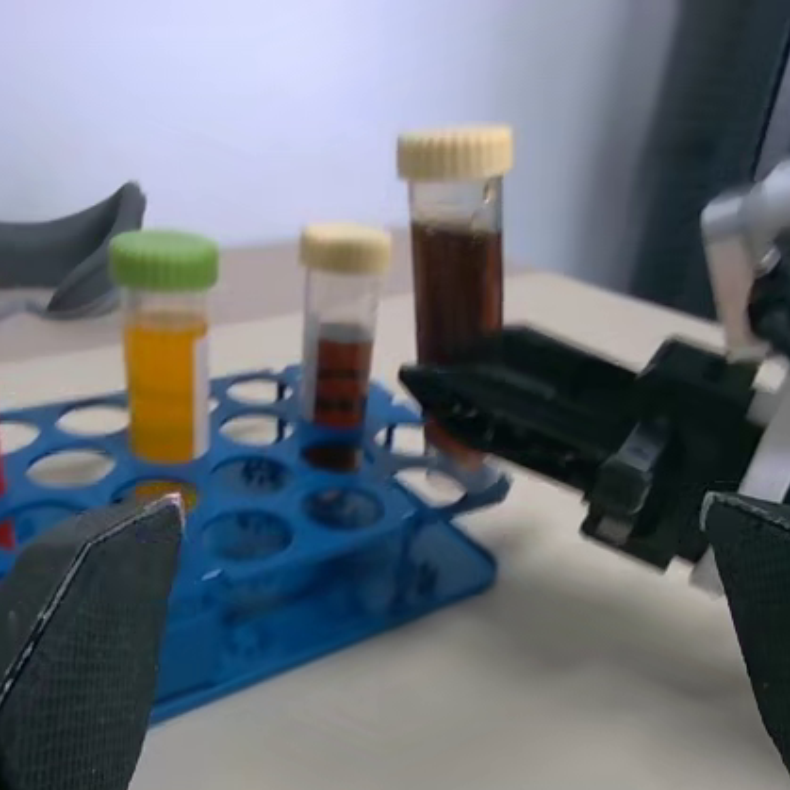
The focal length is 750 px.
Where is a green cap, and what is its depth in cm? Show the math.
Location: (148, 259)
Endpoints: (110, 261), (217, 261)
Size in pixels = 217 − 110 = 107 px
True size ≈ 3.3 cm
Depth = focal length × true size ÷ size in pixels = 750 × 3.3 ÷ 107 = 23.1 cm
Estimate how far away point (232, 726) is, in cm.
21.7
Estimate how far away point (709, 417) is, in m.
0.205
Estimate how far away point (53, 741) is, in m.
0.064
